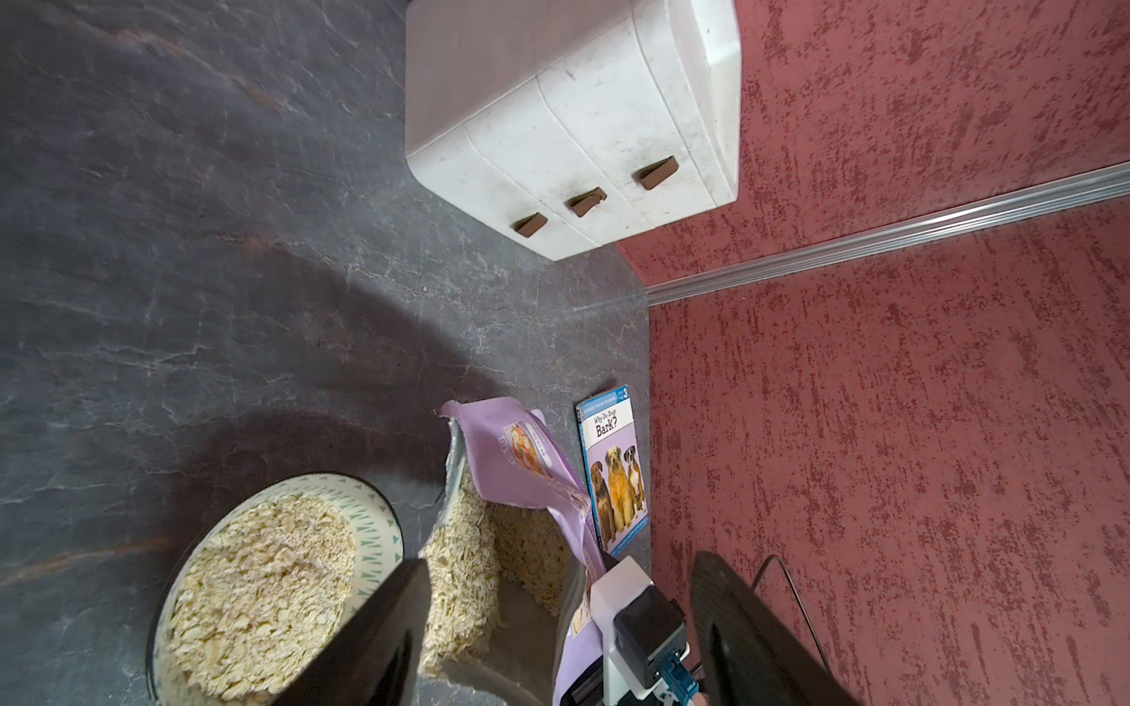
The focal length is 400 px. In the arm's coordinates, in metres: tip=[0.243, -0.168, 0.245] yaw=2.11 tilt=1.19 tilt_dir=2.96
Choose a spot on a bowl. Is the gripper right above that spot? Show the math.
Bowl: pixel (362, 506)
Where the gripper would land: (187, 524)
Offset right in the picture ~ 0.068 m
Offset up in the picture ~ 0.007 m
Picture right, in the arm's axes = (cos(yaw), sin(yaw)) = (cos(2.11), sin(2.11)) = (-0.513, 0.858)
Picture up, in the arm's axes = (-sin(yaw), cos(yaw)) = (-0.858, -0.513)
Move = offset right * picture right + offset up * picture up = 0.068 * (-0.513, 0.858) + 0.007 * (-0.858, -0.513) = (-0.041, 0.055) m
Goal = tip + move = (0.243, -0.168) + (-0.041, 0.055) = (0.202, -0.113) m
Distance to move = sqrt((-0.041)**2 + 0.055**2) = 0.069 m
Lined up (within 0.02 m)? 0.069 >= 0.02, so no
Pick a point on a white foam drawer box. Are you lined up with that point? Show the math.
White foam drawer box: pixel (571, 104)
Where the gripper would land: (187, 524)
Offset right in the picture ~ 0.115 m
Offset up in the picture ~ 0.276 m
Picture right, in the arm's axes = (cos(yaw), sin(yaw)) = (cos(2.11), sin(2.11)) = (-0.513, 0.858)
Picture up, in the arm's axes = (-sin(yaw), cos(yaw)) = (-0.858, -0.513)
Move = offset right * picture right + offset up * picture up = 0.115 * (-0.513, 0.858) + 0.276 * (-0.858, -0.513) = (-0.296, -0.043) m
Goal = tip + move = (0.243, -0.168) + (-0.296, -0.043) = (-0.053, -0.211) m
Distance to move = sqrt((-0.296)**2 + (-0.043)**2) = 0.299 m
Lined up (within 0.02 m)? 0.299 >= 0.02, so no
